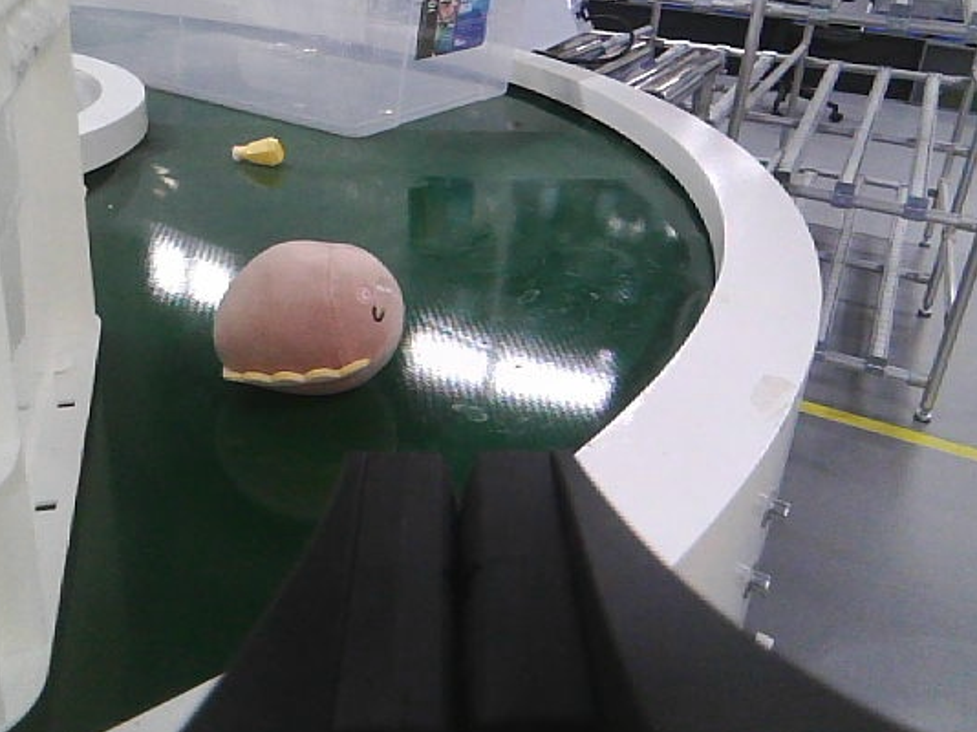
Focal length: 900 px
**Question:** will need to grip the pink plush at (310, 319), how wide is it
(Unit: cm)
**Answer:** approximately 8.9 cm

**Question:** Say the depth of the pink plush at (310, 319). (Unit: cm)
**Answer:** approximately 42.4 cm

